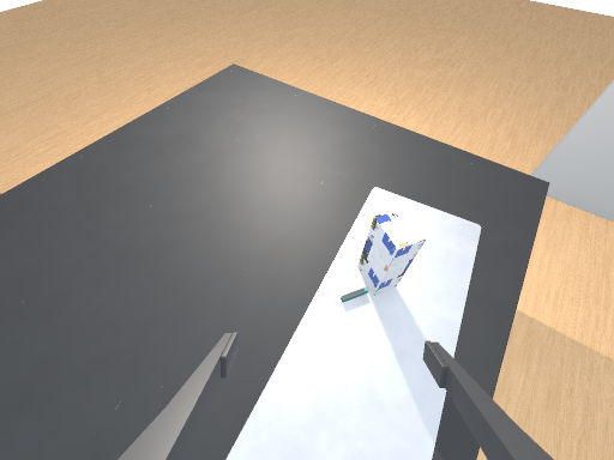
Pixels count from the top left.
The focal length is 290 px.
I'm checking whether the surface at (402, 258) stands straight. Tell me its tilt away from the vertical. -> 0 deg
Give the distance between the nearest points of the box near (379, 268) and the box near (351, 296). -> 1 cm
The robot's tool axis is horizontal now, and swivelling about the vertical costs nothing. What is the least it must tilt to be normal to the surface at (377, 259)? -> 0 deg
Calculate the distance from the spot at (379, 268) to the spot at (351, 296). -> 8 cm
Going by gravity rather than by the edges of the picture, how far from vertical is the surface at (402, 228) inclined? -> 90 deg
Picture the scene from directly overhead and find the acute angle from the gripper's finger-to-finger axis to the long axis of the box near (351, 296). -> 23 deg
